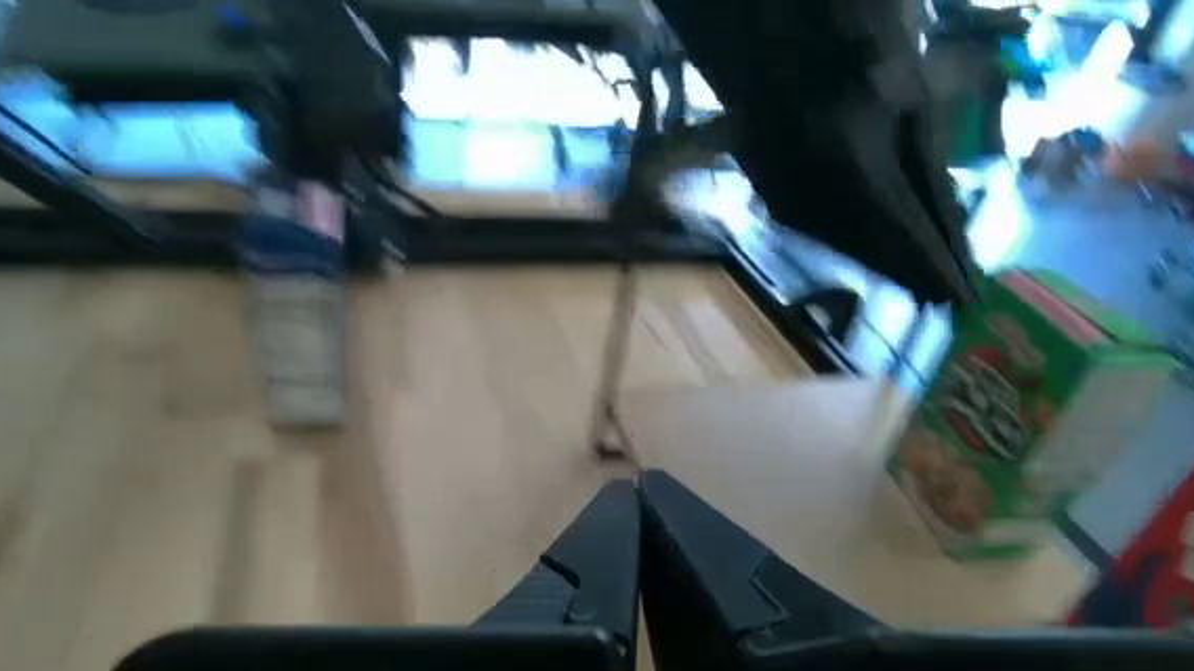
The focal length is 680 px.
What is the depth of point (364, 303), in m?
0.52
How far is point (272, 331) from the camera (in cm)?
35.6
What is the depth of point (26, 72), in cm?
69.1
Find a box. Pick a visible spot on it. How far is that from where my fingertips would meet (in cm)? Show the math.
Where the fingertips would meet: pixel (640, 495), depth ≈ 10.9 cm
Box: pixel (1052, 379), depth ≈ 26.9 cm
Ahead = object depth − fingertip depth = 26.9 − 10.9 = 16.0 cm
Right of the fingertips ≈ 18.0 cm
Down from the fingertips ≈ -1.8 cm
Distance = √(ahead² + right² + down²) = √(16.0² + 18.0² + (-1.8)²) = 24.2 cm
